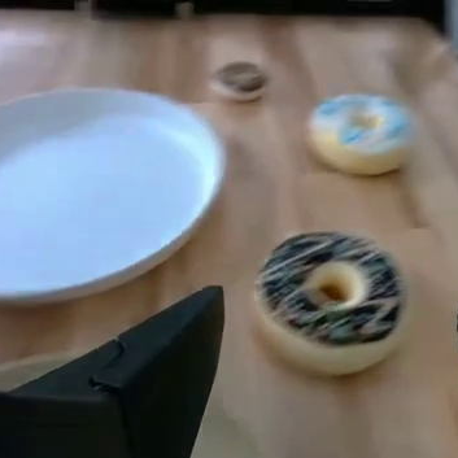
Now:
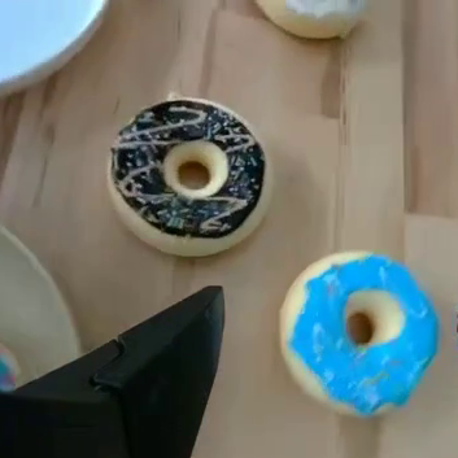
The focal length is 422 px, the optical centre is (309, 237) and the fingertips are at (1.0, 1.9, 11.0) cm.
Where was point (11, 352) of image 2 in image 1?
out of view
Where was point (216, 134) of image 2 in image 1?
[341, 253]
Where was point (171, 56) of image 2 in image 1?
[272, 215]
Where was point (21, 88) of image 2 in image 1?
[164, 259]
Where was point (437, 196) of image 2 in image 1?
out of view
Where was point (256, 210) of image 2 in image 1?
[403, 308]
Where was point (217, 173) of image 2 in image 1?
[355, 285]
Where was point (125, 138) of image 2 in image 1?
[266, 273]
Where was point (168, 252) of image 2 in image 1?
[332, 372]
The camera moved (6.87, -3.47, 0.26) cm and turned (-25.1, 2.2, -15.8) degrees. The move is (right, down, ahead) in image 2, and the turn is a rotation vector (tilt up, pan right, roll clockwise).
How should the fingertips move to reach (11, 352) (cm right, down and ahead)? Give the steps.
In image 1: out of view, so can't triangulate
Depth ≈ 18.9 cm
Right of the camera ≈ -13.6 cm
Down from the camera ≈ 5.2 cm
From the fingertips = (right, down, depth) - fingertips = (-13.6, 5.2, 18.9) - (1.0, 1.9, 11.0) = (-14.6, 3.3, 7.9) cm
Would closing now pinch that exact spot? no
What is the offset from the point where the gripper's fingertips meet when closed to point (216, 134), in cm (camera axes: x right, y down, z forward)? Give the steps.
In image 1: (341, 253)
Lens distortion: small
Corrected for the turn = (341, 253) rotated by (25.1, -2.2, 15.8) degrees = (348, 68)
Parallax in x = 348 - 216 = 132 px
Pixels from centre = 348 - 309 = 39 px
Depth = (focal length * move right - pixels from centre * move ahead) / parallax = (422 * 6.87 - 39 * 0.26) / 132 = (2899.14 - 10.14) / 132 = 2889 / 132 = 21.9 cm
Right of the camera = (x - centre x) * depth / focal length = (216 - 309) * 21.9 / 422 = -4.8 cm
Down from the camera = (y - centre y) * depth / focal length = (134 - 237) * 21.9 / 422 = -5.3 cm
From the fingertips = (right, down, depth) - fingertips = (-4.8, -5.3, 21.9) - (1.0, 1.9, 11.0) = (-5.8, -7.2, 10.9) cm
Would closing now pinch that exact spot? no
